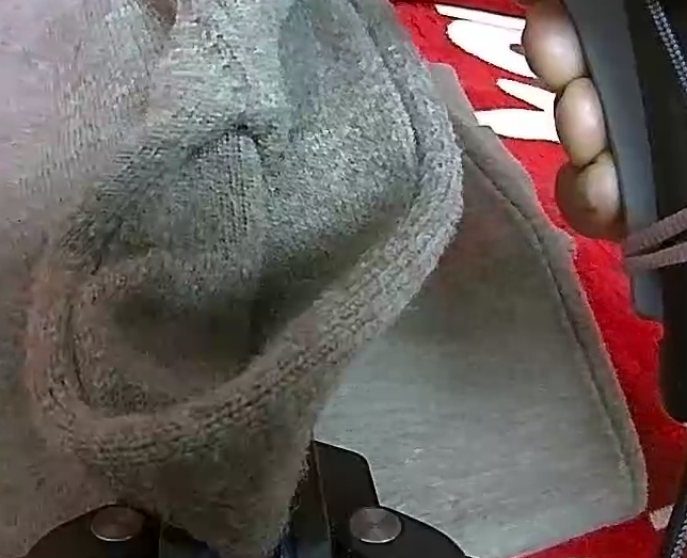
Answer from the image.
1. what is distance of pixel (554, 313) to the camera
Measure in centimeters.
23.7 cm
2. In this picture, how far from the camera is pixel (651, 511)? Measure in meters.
0.214 m
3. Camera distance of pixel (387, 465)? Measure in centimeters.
19.8 cm
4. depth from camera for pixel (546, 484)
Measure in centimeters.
20.2 cm
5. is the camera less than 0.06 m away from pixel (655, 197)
No
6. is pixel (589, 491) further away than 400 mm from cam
No
